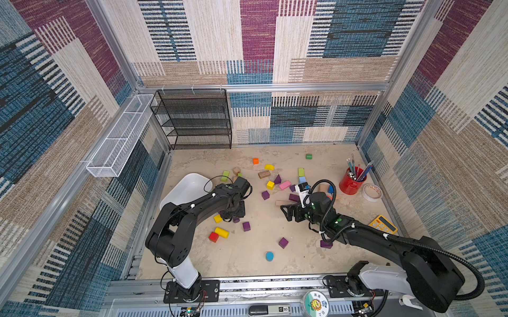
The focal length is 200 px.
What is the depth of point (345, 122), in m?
1.16
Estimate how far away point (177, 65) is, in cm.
88.2
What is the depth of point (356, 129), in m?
1.20
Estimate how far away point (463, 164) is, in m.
0.64
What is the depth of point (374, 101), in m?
1.05
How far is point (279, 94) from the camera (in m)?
1.02
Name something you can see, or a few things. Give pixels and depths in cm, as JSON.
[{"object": "purple cube near yellow", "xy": [246, 227], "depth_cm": 89.2}, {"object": "dark wood grain block", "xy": [263, 173], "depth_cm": 108.6}, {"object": "black wire mesh shelf", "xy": [188, 117], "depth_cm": 110.8}, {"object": "white wire mesh basket", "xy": [109, 159], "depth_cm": 71.7}, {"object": "red pencil bucket", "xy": [351, 184], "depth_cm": 94.2}, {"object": "pink rectangular block", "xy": [285, 185], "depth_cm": 103.8}]
